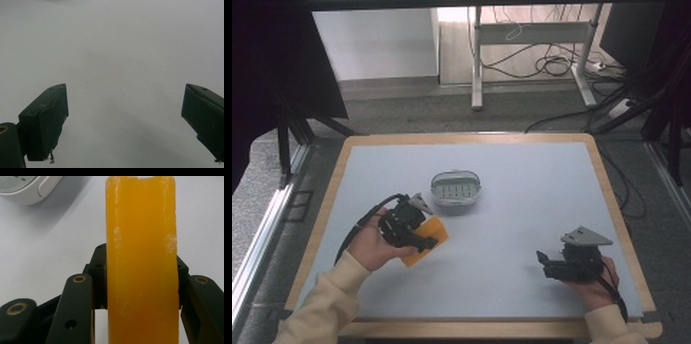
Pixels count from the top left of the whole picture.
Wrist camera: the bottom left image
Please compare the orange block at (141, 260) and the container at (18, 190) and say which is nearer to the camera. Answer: The orange block
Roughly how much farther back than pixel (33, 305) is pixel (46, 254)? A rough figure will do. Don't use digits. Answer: Fourteen centimetres
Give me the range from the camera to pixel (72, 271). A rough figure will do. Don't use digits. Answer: Twenty centimetres
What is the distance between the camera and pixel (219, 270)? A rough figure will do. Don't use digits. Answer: Twenty centimetres
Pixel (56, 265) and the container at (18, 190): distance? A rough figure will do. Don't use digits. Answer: Nine centimetres
